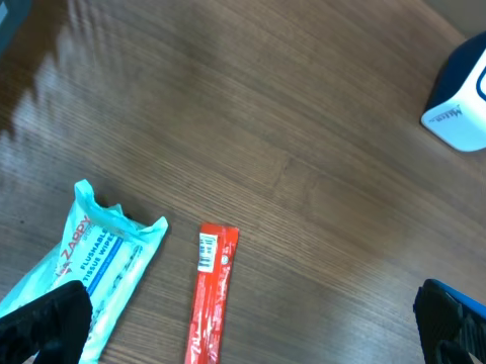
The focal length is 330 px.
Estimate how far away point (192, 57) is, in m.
0.314
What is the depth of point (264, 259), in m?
0.318
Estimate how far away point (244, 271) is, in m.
0.309
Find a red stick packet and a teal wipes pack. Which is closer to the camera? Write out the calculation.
Red stick packet: at (219, 237), depth: about 29.6 cm
Teal wipes pack: at (102, 254), depth: about 24.1 cm
Depths: 24.1 < 29.6
Closer: teal wipes pack
